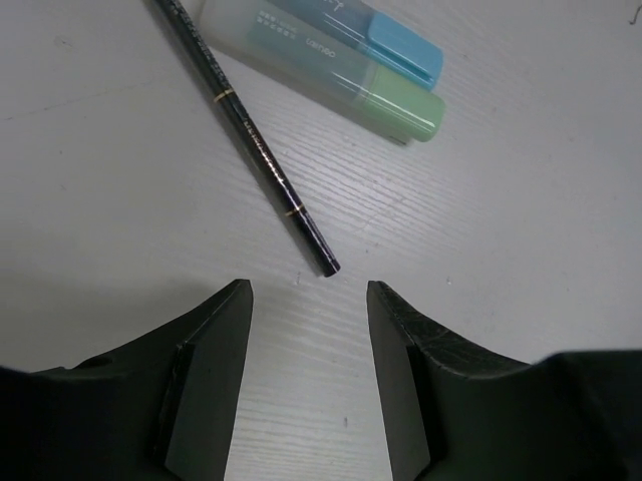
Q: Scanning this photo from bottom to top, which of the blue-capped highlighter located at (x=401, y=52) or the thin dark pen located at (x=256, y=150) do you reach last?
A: the blue-capped highlighter
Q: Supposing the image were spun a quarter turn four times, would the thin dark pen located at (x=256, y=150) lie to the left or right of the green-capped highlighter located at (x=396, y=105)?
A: left
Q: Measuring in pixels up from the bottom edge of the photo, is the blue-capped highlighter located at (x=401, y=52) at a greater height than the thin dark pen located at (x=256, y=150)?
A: yes
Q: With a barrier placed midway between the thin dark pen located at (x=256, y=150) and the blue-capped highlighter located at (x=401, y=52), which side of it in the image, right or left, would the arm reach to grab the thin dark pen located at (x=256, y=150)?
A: left
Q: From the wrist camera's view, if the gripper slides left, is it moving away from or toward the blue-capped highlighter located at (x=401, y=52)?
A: away from
